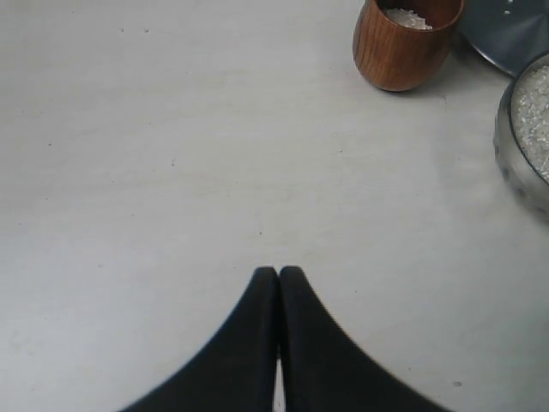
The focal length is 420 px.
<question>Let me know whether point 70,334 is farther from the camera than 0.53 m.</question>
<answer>no</answer>
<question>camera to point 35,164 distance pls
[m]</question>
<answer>0.336 m</answer>
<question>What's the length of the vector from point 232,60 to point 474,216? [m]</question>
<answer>0.235 m</answer>
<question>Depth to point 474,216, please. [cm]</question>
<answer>31.5 cm</answer>
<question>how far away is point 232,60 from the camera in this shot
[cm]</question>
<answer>37.3 cm</answer>
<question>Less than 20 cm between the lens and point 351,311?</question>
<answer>no</answer>
